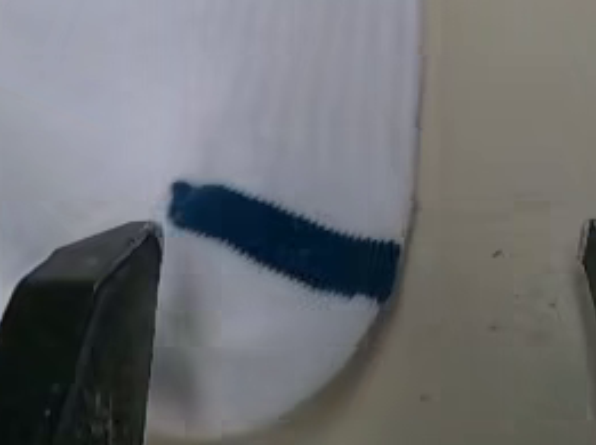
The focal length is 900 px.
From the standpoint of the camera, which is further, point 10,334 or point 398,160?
point 398,160

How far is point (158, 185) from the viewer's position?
11.2cm

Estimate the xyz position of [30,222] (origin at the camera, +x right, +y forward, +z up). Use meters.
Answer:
(-0.035, 0.120, 0.000)

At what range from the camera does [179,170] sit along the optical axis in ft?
0.369

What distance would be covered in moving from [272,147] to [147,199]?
0.056 ft

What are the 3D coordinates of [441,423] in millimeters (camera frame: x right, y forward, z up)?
(16, 103, -22)

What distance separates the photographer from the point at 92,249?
8.7cm

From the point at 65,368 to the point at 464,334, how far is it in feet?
0.175

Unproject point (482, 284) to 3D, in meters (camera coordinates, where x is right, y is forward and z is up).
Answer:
(0.022, 0.108, -0.007)

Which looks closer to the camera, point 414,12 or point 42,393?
point 42,393

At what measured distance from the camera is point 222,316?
0.103 m

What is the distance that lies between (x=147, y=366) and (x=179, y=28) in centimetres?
5.8

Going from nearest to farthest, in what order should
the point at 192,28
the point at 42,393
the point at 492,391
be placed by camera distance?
1. the point at 42,393
2. the point at 492,391
3. the point at 192,28

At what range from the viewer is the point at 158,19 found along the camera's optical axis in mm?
134

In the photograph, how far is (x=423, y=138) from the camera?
117mm

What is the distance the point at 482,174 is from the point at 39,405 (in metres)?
0.066

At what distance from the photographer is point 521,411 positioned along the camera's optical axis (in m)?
0.101

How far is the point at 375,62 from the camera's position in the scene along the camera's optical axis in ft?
0.399

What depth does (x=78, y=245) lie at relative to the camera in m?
0.089

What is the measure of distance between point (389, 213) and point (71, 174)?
0.139 feet

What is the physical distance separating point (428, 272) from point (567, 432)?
0.024 meters

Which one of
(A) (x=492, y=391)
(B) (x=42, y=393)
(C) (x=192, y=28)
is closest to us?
(B) (x=42, y=393)

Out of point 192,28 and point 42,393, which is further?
point 192,28
